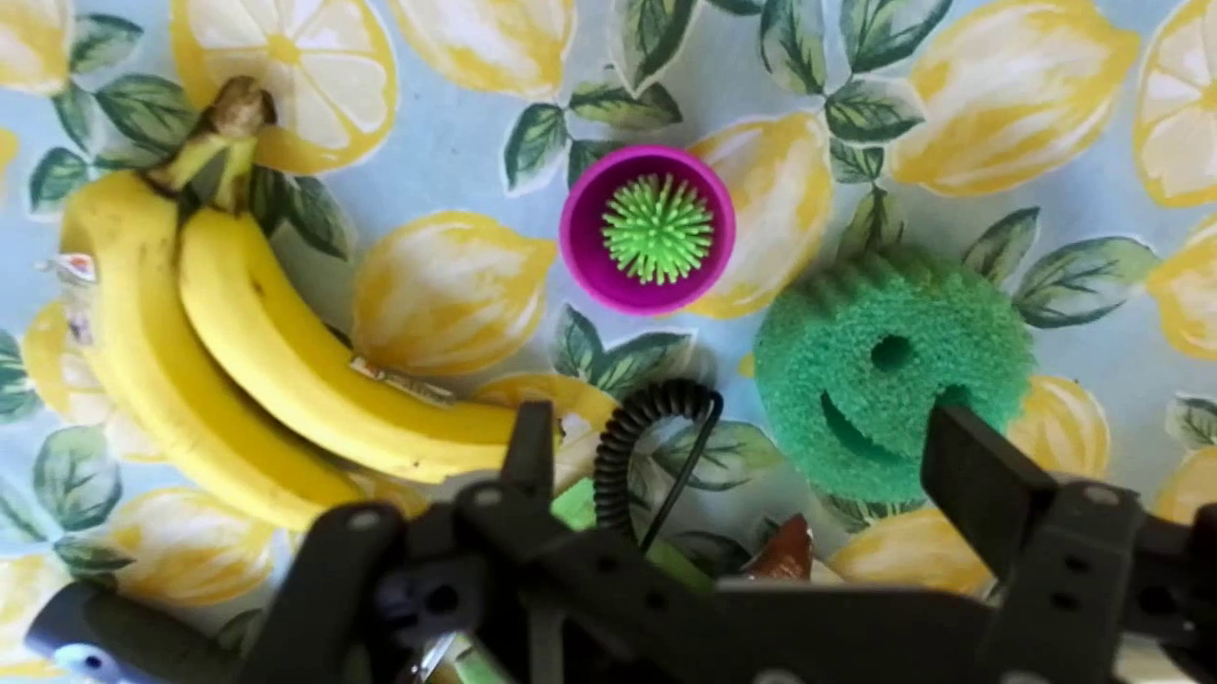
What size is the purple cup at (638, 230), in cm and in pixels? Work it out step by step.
True size ≈ 6.2 cm
Edges: (559, 230), (734, 230)
Size in the image = 734 - 559 = 175 px
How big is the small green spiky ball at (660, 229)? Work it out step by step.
True size ≈ 3.9 cm
Edges: (603, 229), (711, 229)
Size in the image = 711 - 603 = 108 px
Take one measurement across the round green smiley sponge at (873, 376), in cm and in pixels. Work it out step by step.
True size ≈ 9.5 cm
Edges: (783, 451), (988, 282)
Size in the image = √((988 - 783)² + (451 - 282)²) = 266 px
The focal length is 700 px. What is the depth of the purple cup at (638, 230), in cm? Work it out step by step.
Distance from the camera = focal length · true size / size in the image = 700 · 6.2 / 175 = 24.8 cm
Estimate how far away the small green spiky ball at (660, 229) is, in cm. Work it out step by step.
Distance from the camera = focal length · true size / size in the image = 700 · 3.9 / 108 = 25.3 cm
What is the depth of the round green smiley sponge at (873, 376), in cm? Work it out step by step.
Distance from the camera = focal length · true size / size in the image = 700 · 9.5 / 266 = 25.0 cm
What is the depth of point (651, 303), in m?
0.26
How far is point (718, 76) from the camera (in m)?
0.25
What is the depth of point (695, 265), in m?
0.25
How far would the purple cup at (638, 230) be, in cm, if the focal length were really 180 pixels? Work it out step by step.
Distance from the camera = focal length · true size / size in the image = 180 · 6.2 / 175 = 6.4 cm
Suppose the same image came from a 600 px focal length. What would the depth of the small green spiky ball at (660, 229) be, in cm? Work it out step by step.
Distance from the camera = focal length · true size / size in the image = 600 · 3.9 / 108 = 21.7 cm
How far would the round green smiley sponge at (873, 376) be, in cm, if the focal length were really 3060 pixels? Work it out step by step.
Distance from the camera = focal length · true size / size in the image = 3060 · 9.5 / 266 = 109.3 cm
